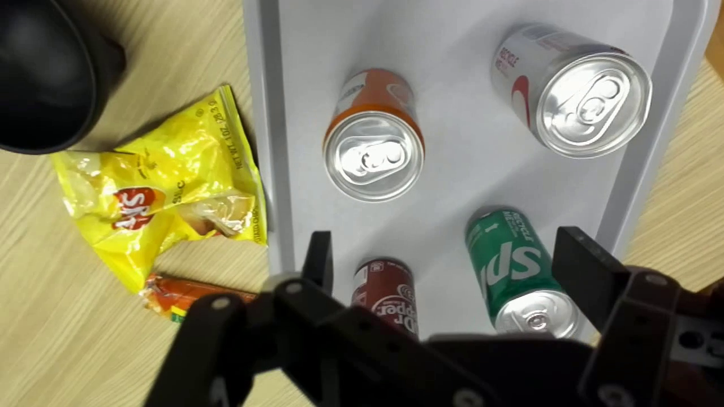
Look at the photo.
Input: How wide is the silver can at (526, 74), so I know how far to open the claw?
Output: I'd put it at 0.058 m.
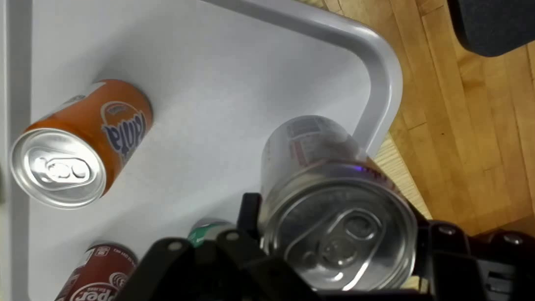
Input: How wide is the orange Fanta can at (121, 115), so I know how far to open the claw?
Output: I'd put it at 0.056 m.
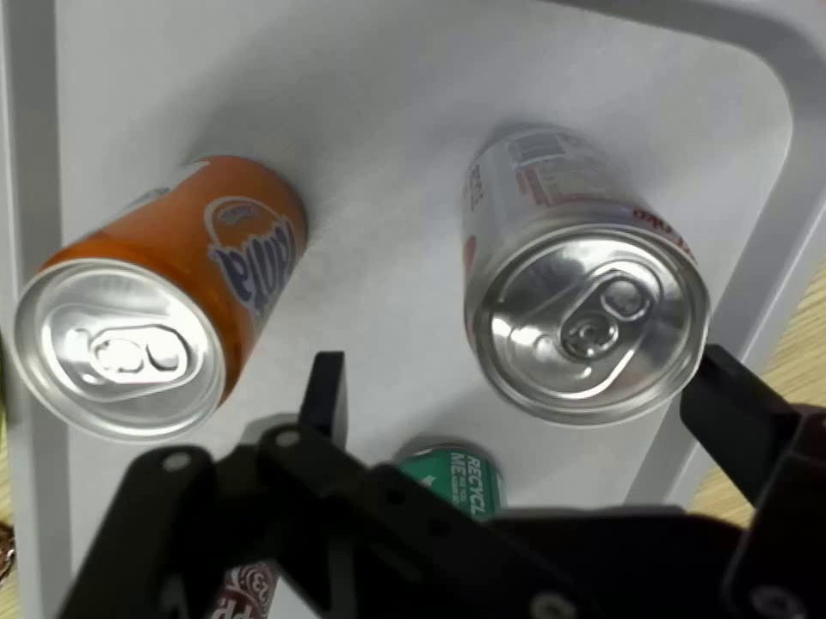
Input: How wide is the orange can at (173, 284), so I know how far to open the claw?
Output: I'd put it at 0.054 m.
